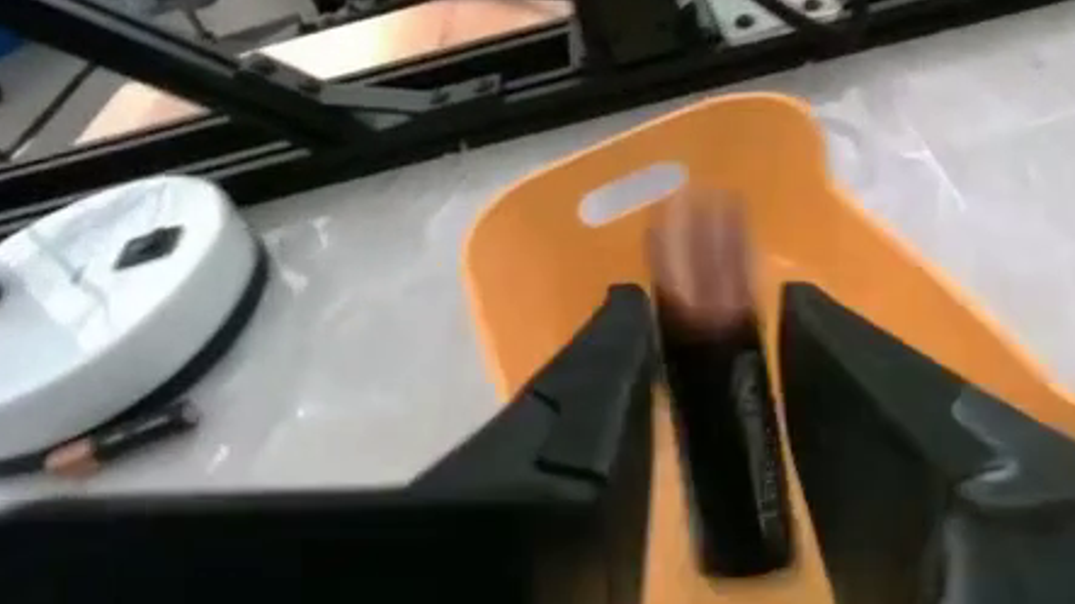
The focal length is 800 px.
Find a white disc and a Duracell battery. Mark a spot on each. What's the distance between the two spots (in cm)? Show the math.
White disc: pixel (6, 384), depth ≈ 25.1 cm
Duracell battery: pixel (695, 246), depth ≈ 11.0 cm
Offset in the image plane ≈ 21.7 cm
Depth offset = 25.1 - 11.0 = 14.1 cm
Straight-line distance = √(offset in the image plane² + depth offset²) = √(21.7² + 14.1²) = 25.9 cm
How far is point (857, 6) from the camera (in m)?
0.335
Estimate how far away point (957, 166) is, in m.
0.283
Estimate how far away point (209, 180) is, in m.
0.355
